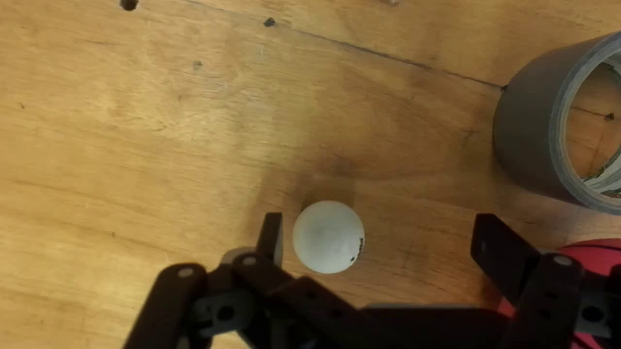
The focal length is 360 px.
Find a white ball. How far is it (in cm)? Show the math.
Location: (328, 229)
Endpoints: (328, 200), (328, 273)
Apparent span = 273 - 200 = 73 px
Real span ≈ 3.9 cm
Depth = focal length * real span / apparent span = 360 * 3.9 / 73 = 19.2 cm
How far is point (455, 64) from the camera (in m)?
0.210
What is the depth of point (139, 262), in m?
0.216
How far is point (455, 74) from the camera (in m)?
0.210
